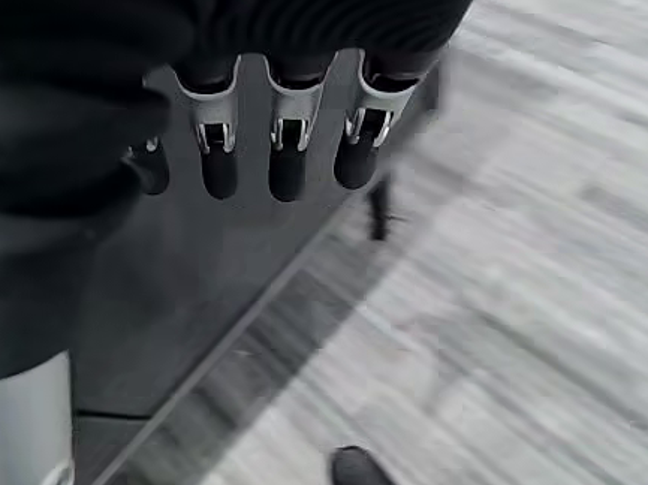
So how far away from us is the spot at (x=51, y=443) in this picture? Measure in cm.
approx. 7.1 centimetres
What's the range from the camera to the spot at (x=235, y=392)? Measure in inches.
approx. 24.6 inches
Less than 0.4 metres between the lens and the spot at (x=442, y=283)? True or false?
false
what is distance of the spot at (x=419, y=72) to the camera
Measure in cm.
approx. 11.9 centimetres
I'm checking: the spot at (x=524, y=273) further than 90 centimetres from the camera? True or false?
false
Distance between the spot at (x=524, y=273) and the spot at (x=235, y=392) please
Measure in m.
approx. 0.408 metres
